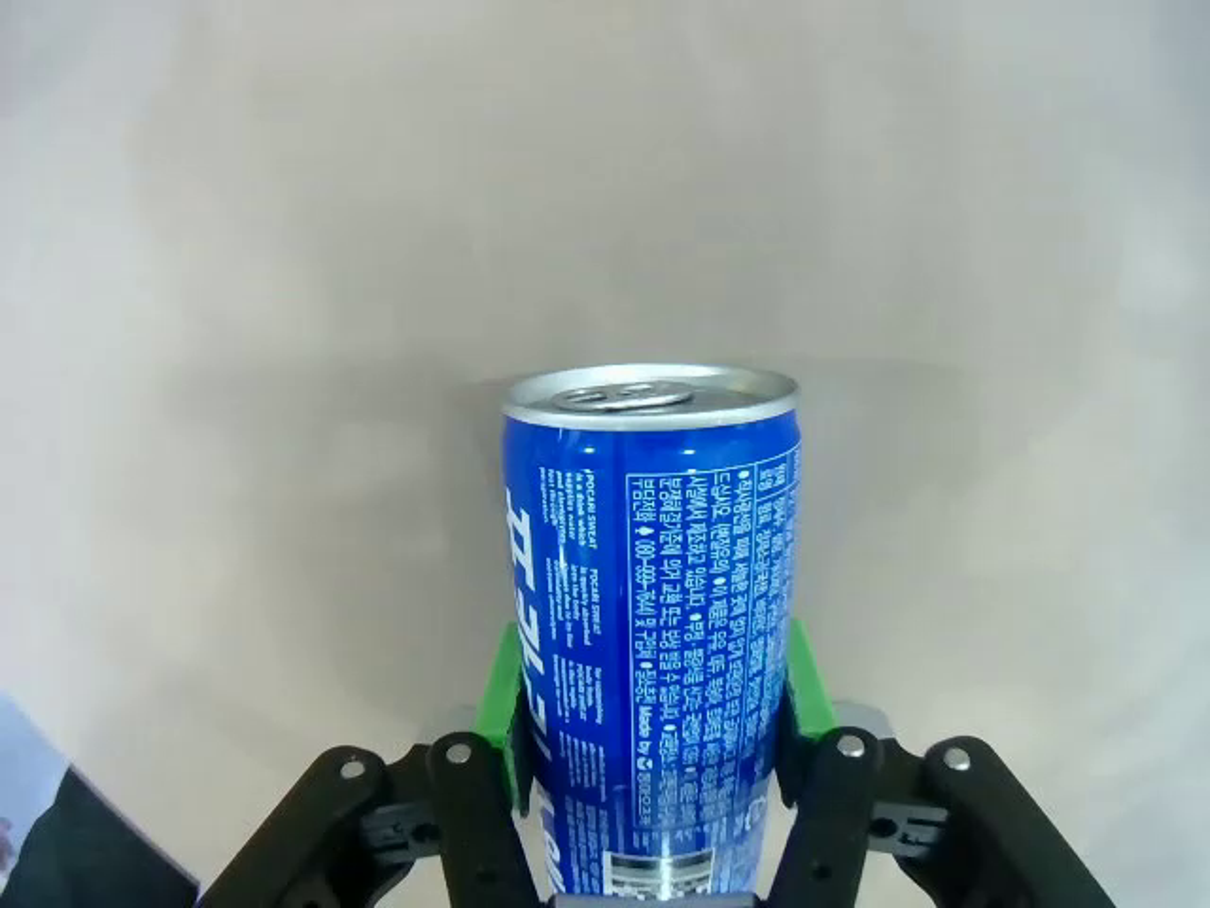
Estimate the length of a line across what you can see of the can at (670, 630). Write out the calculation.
Real size ≈ 4.5 cm
Opposite edges: (518, 630), (785, 630)
Apparent size = 785 − 518 = 267 px
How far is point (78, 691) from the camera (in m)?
0.202
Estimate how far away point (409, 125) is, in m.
0.148
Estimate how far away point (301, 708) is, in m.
0.197
